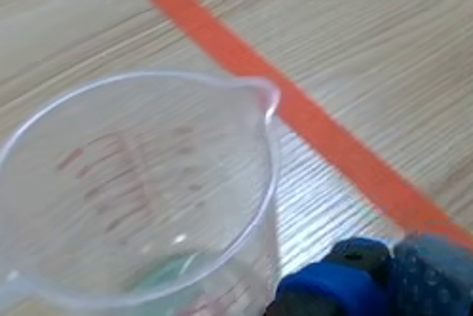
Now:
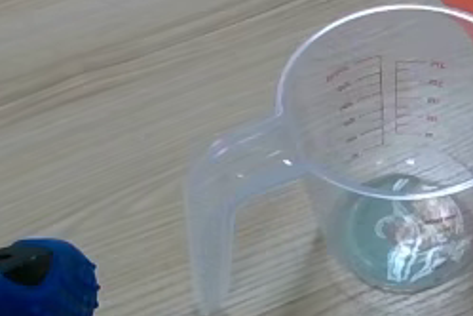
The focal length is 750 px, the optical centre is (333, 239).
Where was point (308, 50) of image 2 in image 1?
[18, 143]
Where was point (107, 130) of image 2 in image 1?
out of view
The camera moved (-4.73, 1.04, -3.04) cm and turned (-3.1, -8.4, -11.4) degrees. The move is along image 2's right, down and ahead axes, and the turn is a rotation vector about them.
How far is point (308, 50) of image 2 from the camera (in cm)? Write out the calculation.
Same point in image 1: (18, 143)
Lens distortion: small
With the camera's turn undone = (18, 143) rotated by (3.1, 8.4, 11.4) degrees = (165, 59)
Parallax in x = 165 - 308 = -143 px
Pixels from centre = 165 - 333 = -168 px
Depth = (focal length * move right - pixels from centre * move ahead) / parallax = (750 * (-4.73) - (-168) * (-3.04)) / (-143) = (-3547.5 - 510.72) / (-143) = -4058.22 / (-143) = 28.4 cm
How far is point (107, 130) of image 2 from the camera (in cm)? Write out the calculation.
Same point in image 1: out of view, so can't triangulate
Estimated depth ~ 38.2 cm
